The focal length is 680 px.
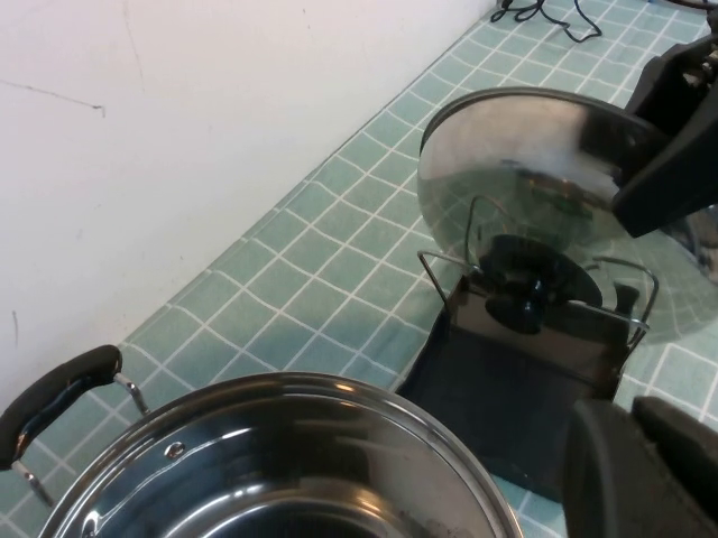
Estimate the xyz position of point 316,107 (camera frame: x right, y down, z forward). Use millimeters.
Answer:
(-35, -155, 616)

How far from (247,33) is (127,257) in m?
0.186

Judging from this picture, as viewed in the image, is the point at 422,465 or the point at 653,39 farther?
the point at 653,39

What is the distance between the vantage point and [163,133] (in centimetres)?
47.1

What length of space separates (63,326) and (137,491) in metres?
0.148

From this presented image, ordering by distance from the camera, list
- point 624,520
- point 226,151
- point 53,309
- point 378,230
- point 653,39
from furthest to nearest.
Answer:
point 653,39, point 378,230, point 226,151, point 53,309, point 624,520

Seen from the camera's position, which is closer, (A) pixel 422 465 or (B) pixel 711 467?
(B) pixel 711 467

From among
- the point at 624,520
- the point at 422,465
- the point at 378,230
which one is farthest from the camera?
the point at 378,230

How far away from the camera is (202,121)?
499 mm

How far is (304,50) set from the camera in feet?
1.856

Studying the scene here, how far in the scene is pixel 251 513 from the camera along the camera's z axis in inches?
17.18

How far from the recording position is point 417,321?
541mm

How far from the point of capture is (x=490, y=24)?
0.842 m

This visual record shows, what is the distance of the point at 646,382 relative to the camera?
52.2 cm

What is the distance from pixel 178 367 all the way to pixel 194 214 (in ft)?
0.393

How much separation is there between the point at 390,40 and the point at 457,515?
0.467m

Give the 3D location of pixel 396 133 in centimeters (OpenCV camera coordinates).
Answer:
(4.3, -14.9, 70.0)

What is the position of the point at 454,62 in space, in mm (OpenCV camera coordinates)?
(115, -249, 786)

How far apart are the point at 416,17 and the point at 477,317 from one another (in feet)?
1.098

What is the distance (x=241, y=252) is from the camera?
59.1 cm

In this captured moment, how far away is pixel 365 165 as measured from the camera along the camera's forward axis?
2.186 feet

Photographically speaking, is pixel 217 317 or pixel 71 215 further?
pixel 217 317

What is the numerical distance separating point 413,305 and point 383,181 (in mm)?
154
